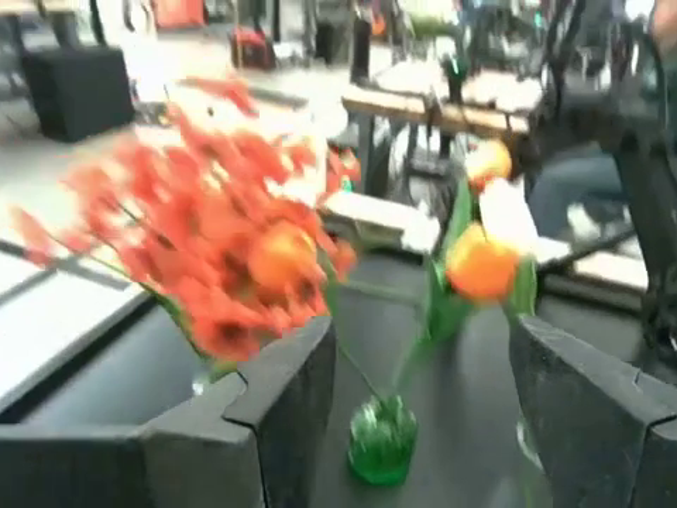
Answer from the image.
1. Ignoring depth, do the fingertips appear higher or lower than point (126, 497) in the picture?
higher
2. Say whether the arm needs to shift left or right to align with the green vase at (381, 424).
left
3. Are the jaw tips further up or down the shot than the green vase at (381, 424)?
up
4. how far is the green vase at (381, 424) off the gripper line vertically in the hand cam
down: 0.247 m
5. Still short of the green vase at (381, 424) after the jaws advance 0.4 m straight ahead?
no
